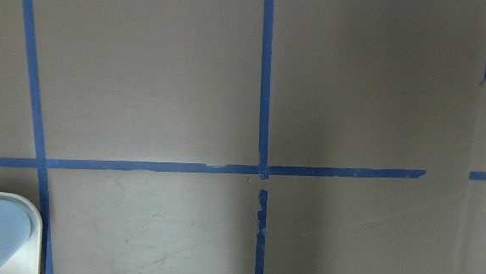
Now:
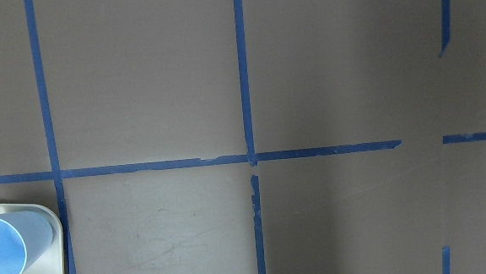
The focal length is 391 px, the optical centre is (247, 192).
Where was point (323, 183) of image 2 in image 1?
[336, 206]
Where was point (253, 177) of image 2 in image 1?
[262, 191]
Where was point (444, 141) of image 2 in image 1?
[470, 177]
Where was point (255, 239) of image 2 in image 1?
[255, 258]
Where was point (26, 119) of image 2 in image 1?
[12, 96]
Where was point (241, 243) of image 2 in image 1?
[239, 260]
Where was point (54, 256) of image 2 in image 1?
[30, 253]
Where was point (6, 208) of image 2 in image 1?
out of view
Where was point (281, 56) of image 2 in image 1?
[310, 62]
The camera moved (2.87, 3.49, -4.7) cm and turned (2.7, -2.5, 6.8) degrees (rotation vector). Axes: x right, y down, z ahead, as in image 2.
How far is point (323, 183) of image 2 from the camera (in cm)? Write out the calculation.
Match in image 1: (336, 206)
Lens distortion: small
Corrected for the turn = (336, 206) rotated by (-2.7, 2.5, -6.8) degrees = (356, 213)
Shift in x = 356 - 323 = 33 px
Pixels from centre = 356 - 247 = 109 px
Depth = (focal length * move right - pixels from centre * move ahead) / shift = (391 * 2.87 - 109 * (-4.7)) / 33 = (1122.17 - (-512.3)) / 33 = 1634.47 / 33 = 49.5 cm
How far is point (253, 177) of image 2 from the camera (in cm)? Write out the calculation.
Match in image 1: (262, 191)
Lens distortion: small
Corrected for the turn = (262, 191) rotated by (-2.7, 2.5, -6.8) degrees = (280, 207)
Shift in y = 207 - 177 = 30 px
Pixels from centre = 207 - 192 = 15 px
Depth = (focal length * move down - pixels from centre * move ahead) / shift = (391 * 3.49 - 15 * (-4.7)) / 30 = (1364.59 - (-70.5)) / 30 = 1435.09 / 30 = 47.8 cm
